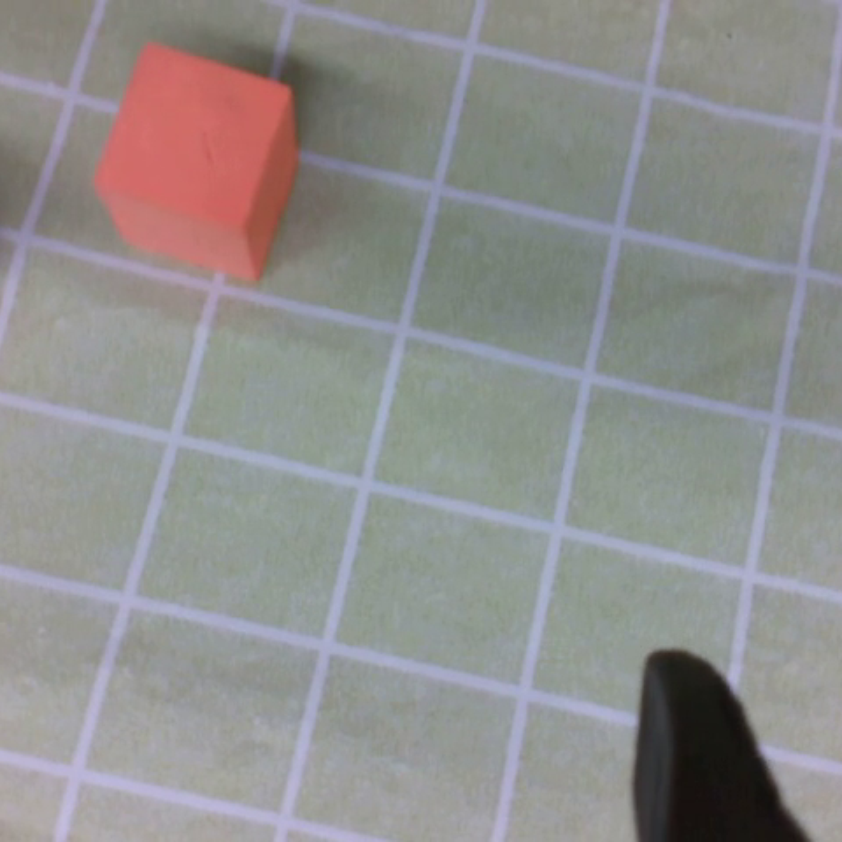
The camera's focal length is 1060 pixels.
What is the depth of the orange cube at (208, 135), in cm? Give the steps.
Physical span: about 4.8 cm
Opposite edges: (169, 256), (230, 68)
Span in the image = sqrt((230 - 169)^2 + (256 - 68)^2) = 198 px
Depth = focal length * physical span / span in the image = 1060 * 4.8 / 198 = 25.7 cm
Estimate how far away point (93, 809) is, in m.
0.24
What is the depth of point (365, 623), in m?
0.25
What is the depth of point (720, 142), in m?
0.28
